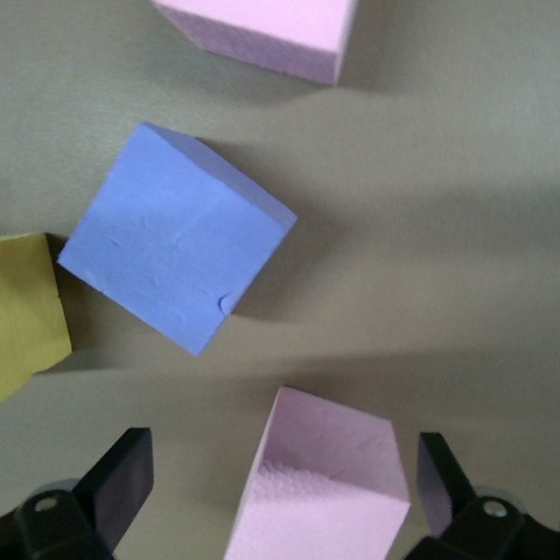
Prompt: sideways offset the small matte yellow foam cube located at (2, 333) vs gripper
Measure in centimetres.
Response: Approximately 12 cm to the left.

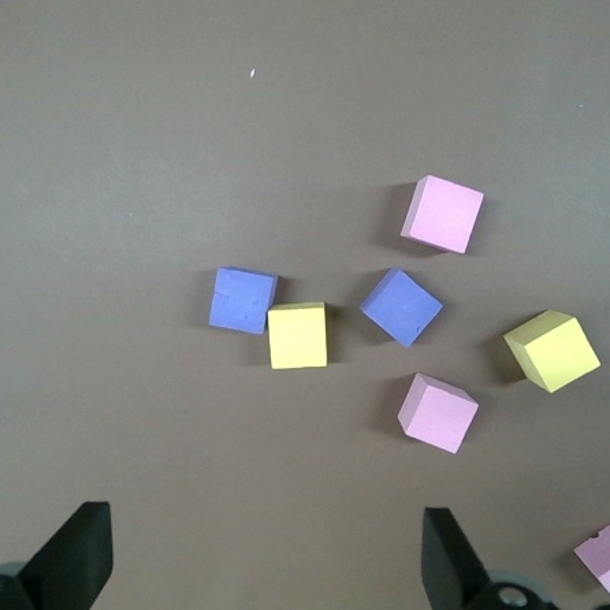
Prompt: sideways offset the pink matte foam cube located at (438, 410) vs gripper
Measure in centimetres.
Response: Approximately 16 cm to the right.

